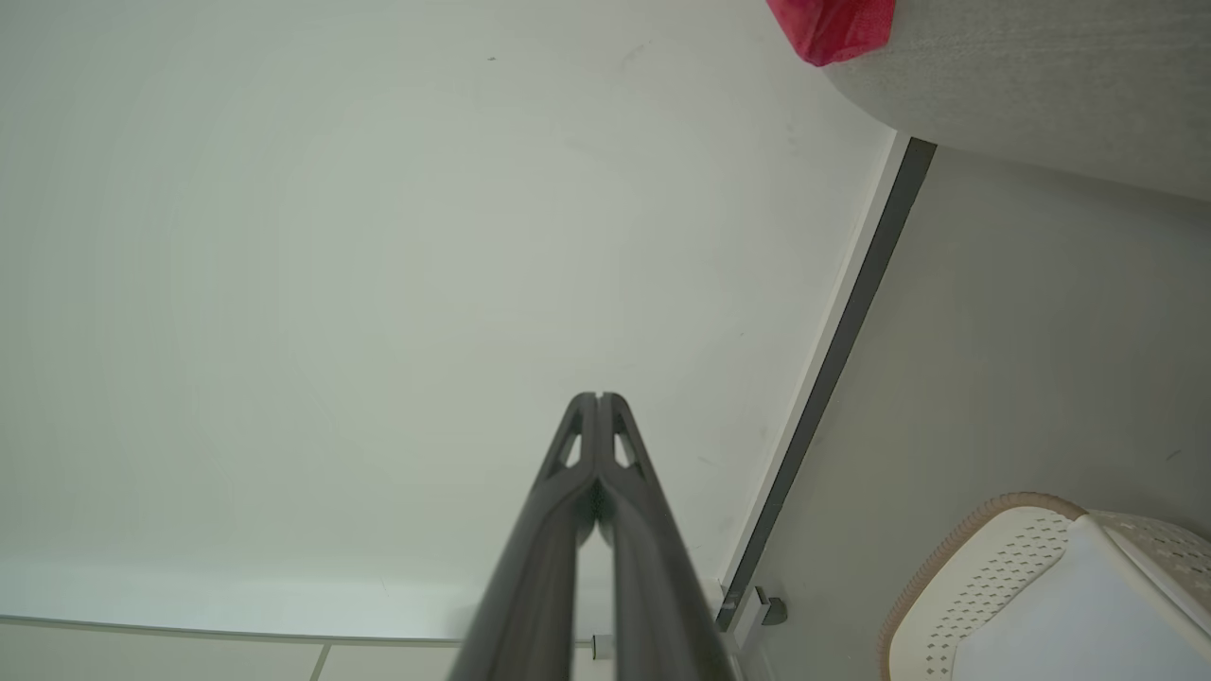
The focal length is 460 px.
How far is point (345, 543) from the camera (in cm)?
94.8
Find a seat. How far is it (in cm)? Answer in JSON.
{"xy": [1042, 85], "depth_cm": 18.5}
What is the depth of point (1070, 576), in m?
0.377
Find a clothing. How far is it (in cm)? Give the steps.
Pixel: (833, 29)
Edge pixels: (784, 33), (889, 33)
Size in the image = 889 - 784 = 105 px
Physical size ≈ 5.9 cm
Depth = focal length * physical size / size in the image = 460 * 5.9 / 105 = 25.8 cm
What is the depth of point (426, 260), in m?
0.656
